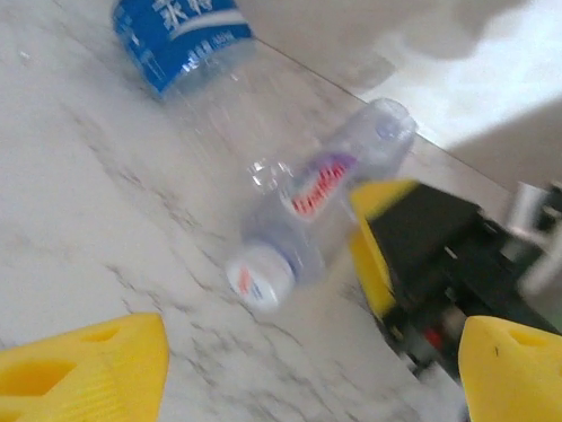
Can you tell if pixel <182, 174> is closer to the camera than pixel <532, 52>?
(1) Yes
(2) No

(1) Yes

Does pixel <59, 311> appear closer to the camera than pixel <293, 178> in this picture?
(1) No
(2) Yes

(2) Yes

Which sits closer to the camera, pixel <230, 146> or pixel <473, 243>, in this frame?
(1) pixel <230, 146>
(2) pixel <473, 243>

(2) pixel <473, 243>

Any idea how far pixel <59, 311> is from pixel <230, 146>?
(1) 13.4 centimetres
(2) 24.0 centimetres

(1) 13.4 centimetres

